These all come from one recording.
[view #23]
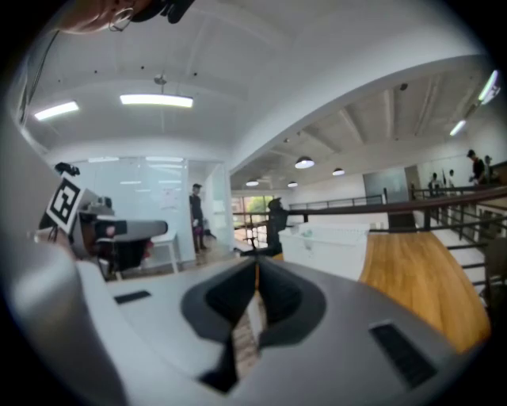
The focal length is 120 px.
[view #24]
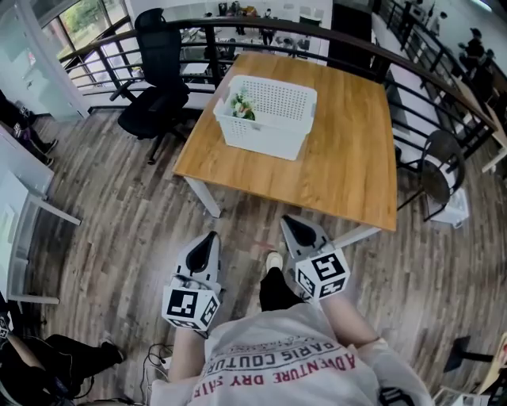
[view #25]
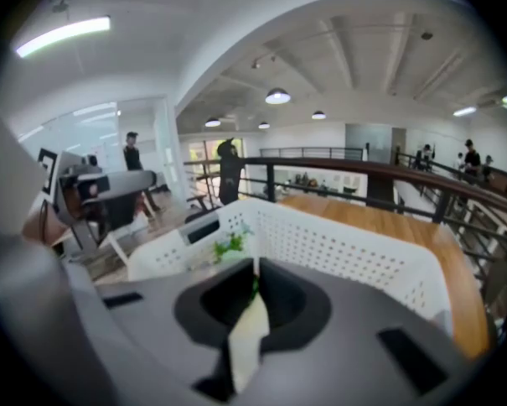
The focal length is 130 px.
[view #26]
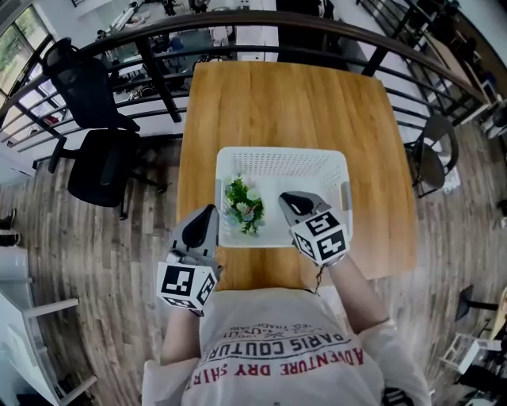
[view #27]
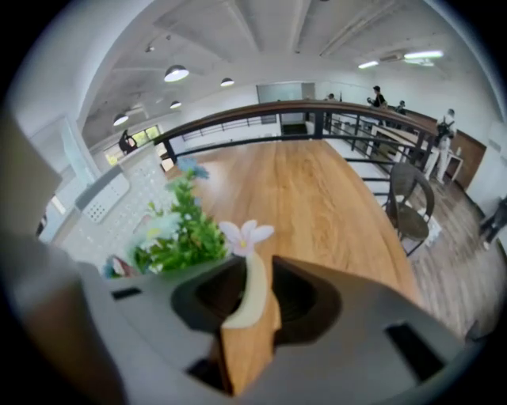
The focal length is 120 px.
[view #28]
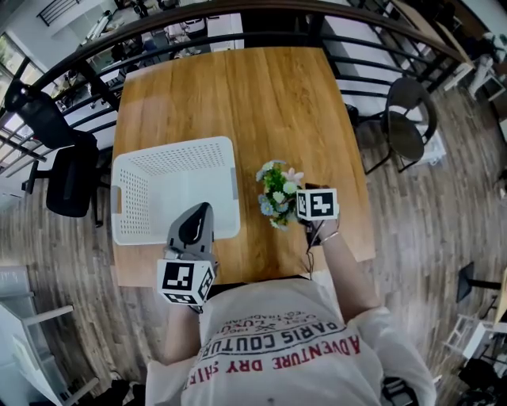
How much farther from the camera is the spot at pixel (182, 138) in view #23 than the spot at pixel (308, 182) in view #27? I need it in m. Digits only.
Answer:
2.15
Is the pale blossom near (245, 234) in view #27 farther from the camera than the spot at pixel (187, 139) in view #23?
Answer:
No
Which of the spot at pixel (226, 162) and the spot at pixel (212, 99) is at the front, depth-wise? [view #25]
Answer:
spot at pixel (226, 162)
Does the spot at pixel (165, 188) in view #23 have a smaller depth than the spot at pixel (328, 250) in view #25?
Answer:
No
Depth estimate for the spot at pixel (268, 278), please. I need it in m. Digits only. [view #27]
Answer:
0.18
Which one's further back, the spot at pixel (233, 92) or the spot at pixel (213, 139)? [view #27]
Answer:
spot at pixel (213, 139)
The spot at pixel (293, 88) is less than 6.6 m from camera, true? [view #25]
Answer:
Yes
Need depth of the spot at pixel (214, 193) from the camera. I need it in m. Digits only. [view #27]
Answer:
0.39
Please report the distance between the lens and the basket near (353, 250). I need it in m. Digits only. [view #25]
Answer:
0.15
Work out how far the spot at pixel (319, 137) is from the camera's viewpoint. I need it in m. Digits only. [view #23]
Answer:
4.32
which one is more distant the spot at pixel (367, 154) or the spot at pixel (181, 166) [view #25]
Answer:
spot at pixel (367, 154)
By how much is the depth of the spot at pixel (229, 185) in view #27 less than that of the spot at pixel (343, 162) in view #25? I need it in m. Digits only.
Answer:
0.26
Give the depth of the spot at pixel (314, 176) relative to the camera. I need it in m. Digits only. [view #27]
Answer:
0.36
